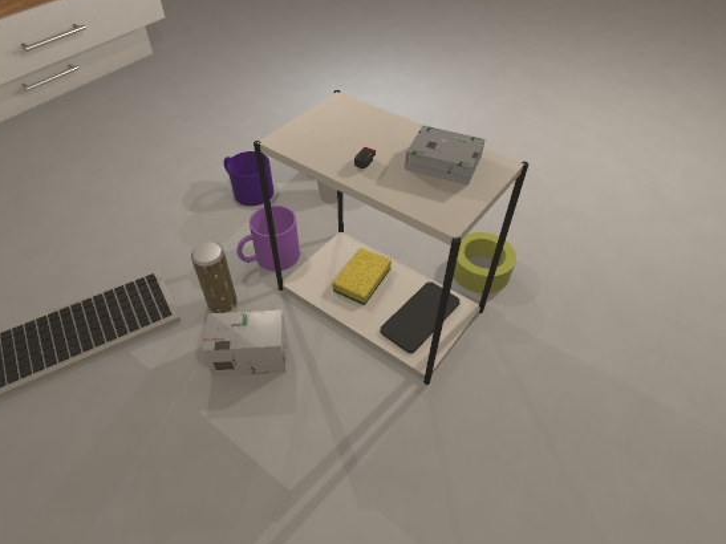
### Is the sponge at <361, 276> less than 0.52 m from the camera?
no

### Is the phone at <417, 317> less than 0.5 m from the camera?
no

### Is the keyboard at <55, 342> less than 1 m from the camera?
yes

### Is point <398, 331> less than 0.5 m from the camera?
no

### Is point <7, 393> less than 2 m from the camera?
yes

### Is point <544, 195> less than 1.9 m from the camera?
yes

